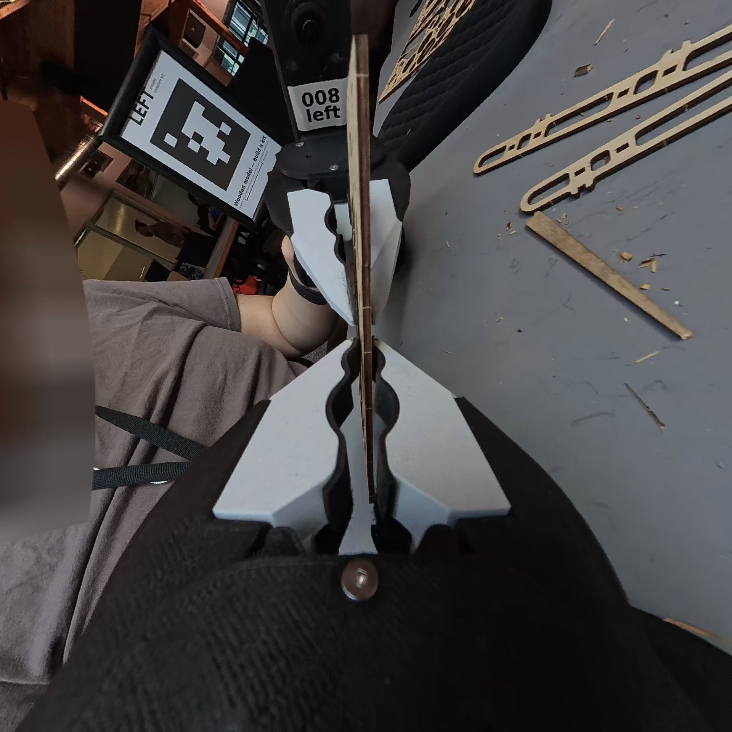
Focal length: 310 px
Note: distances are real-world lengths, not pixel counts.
I'm wondering how far pixel [303, 8] is from pixel [279, 284]. Round it. Say it as you would aloud.
=> one hundred fifteen inches
Depth check: which is nearer the camera, pixel [519, 464] or pixel [303, 8]?
=> pixel [519, 464]
What's the distance to pixel [272, 432] from the camera position? Round it. Say it as you would aloud.
=> three inches
depth of pixel [600, 469]
Round it. Say it as you would aloud.
=> four inches
